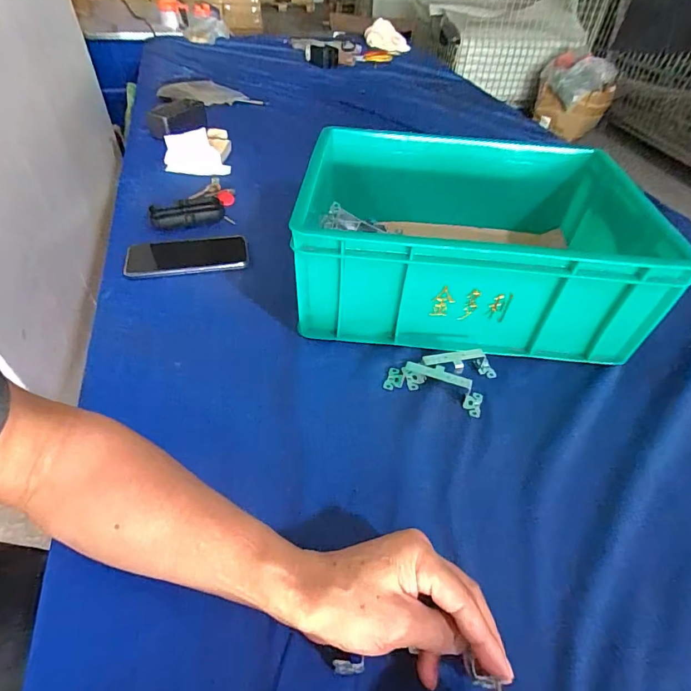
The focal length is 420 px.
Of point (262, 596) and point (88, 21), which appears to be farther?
point (88, 21)

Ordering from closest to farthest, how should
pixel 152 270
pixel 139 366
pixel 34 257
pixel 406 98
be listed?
pixel 139 366 → pixel 152 270 → pixel 34 257 → pixel 406 98

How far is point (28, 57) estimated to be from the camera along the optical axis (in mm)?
1082

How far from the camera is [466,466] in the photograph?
40.3cm

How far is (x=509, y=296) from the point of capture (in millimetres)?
445

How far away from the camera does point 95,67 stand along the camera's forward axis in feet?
5.533

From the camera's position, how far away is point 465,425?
1.427 ft

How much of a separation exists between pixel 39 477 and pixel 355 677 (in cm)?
26.3

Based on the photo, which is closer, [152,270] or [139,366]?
[139,366]

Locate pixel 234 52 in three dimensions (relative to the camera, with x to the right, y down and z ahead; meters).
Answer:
(-0.389, -1.032, 1.505)

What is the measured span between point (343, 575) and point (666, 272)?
399 millimetres

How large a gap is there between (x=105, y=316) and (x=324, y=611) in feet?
1.473

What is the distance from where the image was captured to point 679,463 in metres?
0.406

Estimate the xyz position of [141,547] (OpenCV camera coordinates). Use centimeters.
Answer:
(-14.3, 14.2, 29.5)

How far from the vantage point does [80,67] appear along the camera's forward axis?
1451 mm

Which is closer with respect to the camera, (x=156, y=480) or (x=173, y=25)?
(x=156, y=480)

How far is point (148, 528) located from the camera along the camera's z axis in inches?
11.60

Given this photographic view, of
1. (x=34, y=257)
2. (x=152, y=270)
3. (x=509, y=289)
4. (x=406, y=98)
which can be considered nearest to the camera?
(x=509, y=289)

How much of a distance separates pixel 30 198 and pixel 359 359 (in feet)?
3.349

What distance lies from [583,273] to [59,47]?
5.320ft

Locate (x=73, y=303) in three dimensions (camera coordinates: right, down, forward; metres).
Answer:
(-0.711, -0.109, 1.111)

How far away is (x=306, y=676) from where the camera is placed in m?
0.284

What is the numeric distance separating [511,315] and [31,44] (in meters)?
1.381
